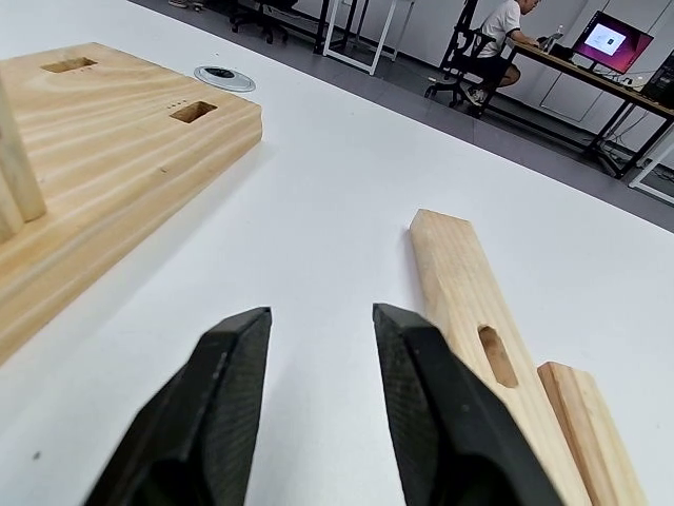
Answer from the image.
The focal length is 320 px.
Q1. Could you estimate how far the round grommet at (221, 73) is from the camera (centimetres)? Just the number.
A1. 31.6

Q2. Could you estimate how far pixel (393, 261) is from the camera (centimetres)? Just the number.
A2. 19.4

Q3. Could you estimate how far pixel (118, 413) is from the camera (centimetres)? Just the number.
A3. 10.3

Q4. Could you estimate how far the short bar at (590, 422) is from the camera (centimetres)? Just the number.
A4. 13.2

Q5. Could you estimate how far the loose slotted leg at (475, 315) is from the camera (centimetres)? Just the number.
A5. 15.4

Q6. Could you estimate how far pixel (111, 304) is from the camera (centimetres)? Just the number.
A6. 12.7

